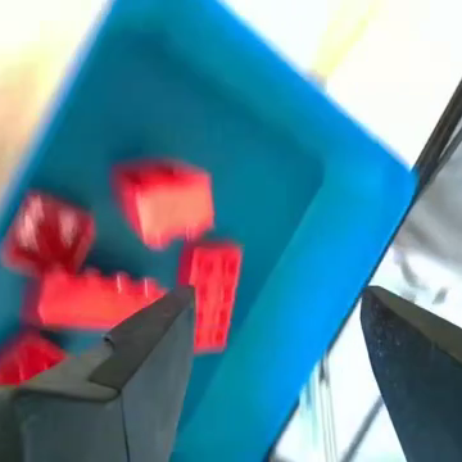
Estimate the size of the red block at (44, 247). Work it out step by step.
Physical size ≈ 3.8 cm
Edge pixels: (31, 274), (67, 203)
Size in pixels = sqrt((67 - 31)^2 + (274 - 203)^2) = 80 px
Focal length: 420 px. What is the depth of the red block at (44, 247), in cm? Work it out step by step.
Distance from the camera = focal length * physical size / size in pixels = 420 * 3.8 / 80 = 19.9 cm
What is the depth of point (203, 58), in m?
0.22
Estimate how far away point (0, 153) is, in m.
0.20
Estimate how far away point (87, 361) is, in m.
0.07
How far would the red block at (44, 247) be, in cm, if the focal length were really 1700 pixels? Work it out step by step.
Distance from the camera = focal length * physical size / size in pixels = 1700 * 3.8 / 80 = 80.8 cm
